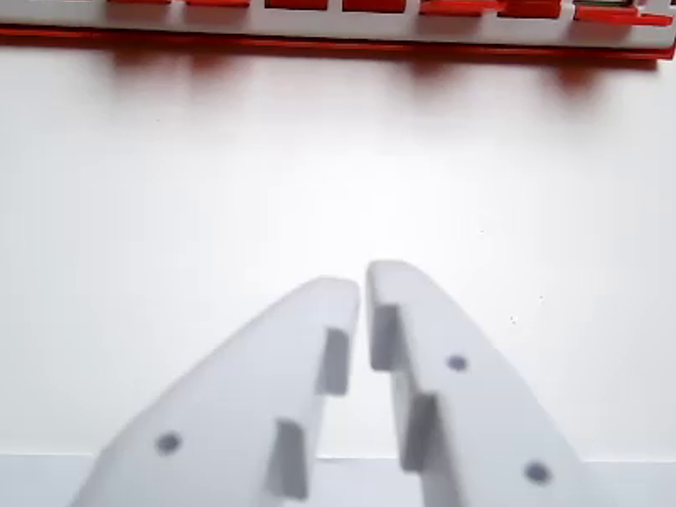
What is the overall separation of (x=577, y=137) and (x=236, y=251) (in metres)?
0.146

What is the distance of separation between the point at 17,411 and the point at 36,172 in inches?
3.50

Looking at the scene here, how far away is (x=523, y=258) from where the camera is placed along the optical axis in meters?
0.226

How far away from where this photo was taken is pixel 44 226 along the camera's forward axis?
0.696 feet

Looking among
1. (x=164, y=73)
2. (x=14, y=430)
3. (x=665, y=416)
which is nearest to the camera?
(x=14, y=430)

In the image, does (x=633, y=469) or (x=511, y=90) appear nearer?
(x=633, y=469)

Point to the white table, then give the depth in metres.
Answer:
(262, 174), 0.227 metres

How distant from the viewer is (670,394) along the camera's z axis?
0.705 ft

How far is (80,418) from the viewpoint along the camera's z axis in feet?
0.634

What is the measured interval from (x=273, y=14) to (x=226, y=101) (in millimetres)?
41

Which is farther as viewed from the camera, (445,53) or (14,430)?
(445,53)

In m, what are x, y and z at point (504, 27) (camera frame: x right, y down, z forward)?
(0.069, -0.094, 0.242)

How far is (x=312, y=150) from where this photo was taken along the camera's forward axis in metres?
0.233

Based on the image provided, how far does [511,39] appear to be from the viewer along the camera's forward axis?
0.245 meters

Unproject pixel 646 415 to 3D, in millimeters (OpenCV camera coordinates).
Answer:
(106, 56, 212)

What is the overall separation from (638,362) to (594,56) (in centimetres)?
13.1

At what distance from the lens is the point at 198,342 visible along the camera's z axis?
8.07 inches

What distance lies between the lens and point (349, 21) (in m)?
0.237
